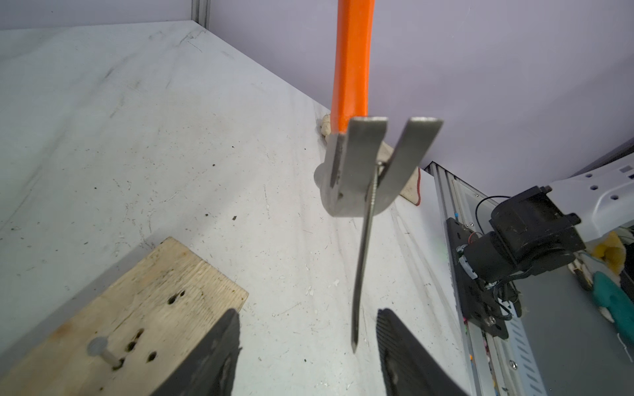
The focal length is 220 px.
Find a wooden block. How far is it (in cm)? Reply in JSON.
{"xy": [157, 311], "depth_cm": 15.0}
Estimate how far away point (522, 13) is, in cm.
41.9
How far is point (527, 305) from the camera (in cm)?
39.6
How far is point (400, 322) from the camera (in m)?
0.083
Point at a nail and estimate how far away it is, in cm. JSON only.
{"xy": [95, 349], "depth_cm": 12.8}
